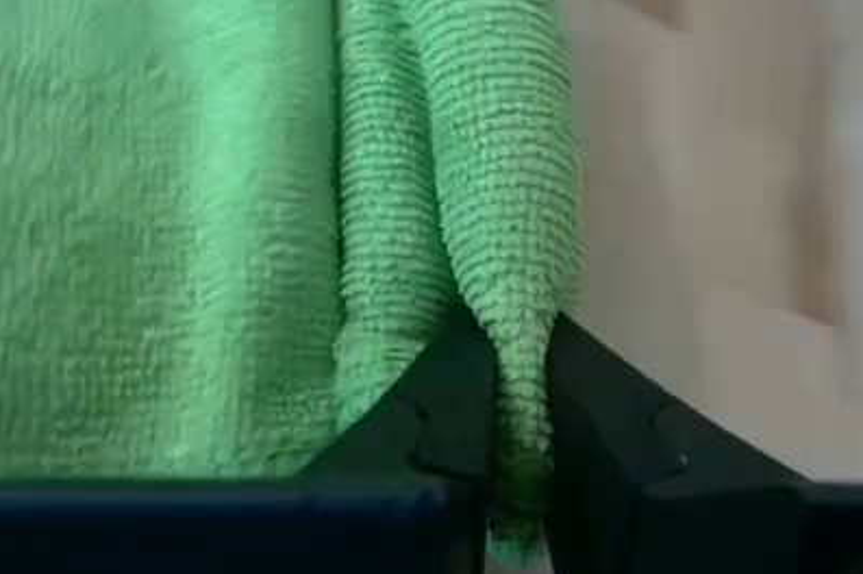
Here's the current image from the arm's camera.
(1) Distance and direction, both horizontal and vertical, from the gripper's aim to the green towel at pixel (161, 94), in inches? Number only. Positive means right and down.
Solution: (-2.2, -1.4)
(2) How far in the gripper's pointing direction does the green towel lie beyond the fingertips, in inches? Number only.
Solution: 0.5
